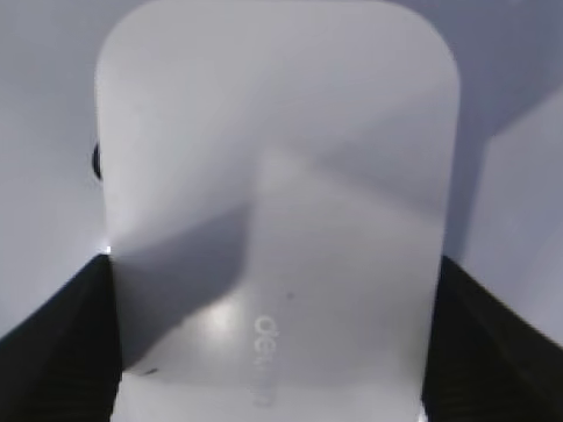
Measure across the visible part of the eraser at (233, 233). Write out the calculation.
Physical size ≈ 6.0 cm
Opposite edges: (107, 233), (442, 233)
Size in the image = 442 − 107 = 335 px
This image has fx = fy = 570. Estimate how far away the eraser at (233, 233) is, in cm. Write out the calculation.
Distance from the camera = focal length × physical size / size in the image = 570 × 6.0 / 335 = 10.2 cm
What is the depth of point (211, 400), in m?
0.115
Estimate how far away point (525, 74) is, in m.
0.155
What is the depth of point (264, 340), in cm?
10.9
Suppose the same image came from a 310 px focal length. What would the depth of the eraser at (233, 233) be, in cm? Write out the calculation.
Distance from the camera = focal length × physical size / size in the image = 310 × 6.0 / 335 = 5.6 cm
